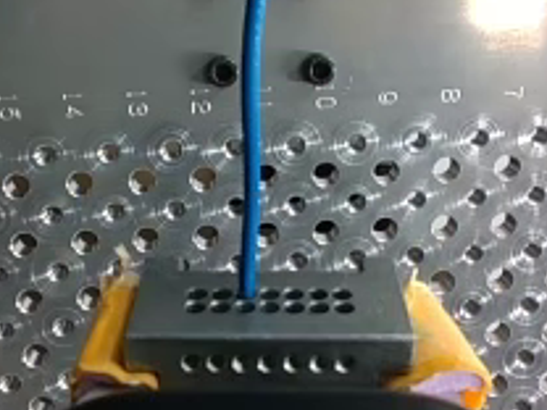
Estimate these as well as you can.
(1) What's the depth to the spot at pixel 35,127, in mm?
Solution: I'd estimate 248 mm.
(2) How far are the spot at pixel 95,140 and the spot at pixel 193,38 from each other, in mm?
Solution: They're about 45 mm apart.
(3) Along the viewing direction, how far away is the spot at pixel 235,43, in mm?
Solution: The depth is 245 mm.
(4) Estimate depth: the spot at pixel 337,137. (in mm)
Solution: It's roughly 256 mm from the lens.
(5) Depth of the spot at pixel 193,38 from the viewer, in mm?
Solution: Close to 244 mm.
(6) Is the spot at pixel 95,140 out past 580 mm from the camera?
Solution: no
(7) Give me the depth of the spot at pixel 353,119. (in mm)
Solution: The camera is 255 mm from the spot at pixel 353,119.
